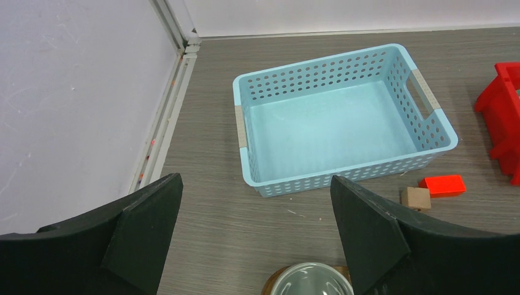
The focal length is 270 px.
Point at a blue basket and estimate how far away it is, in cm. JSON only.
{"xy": [331, 121], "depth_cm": 48.6}
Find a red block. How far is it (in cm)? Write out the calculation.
Location: (446, 185)
Edge pixels: (441, 175), (443, 196)
Size in the image = sqrt((443 - 441)**2 + (196 - 175)**2) = 21 px
Real size ~ 3.0 cm
Distance = focal length * real size / size in the image = 270 * 3.0 / 21 = 38.6 cm
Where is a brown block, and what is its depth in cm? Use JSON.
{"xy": [416, 201], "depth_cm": 37.5}
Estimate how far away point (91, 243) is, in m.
0.070
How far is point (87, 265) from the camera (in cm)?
6.8
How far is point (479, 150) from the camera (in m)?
0.424
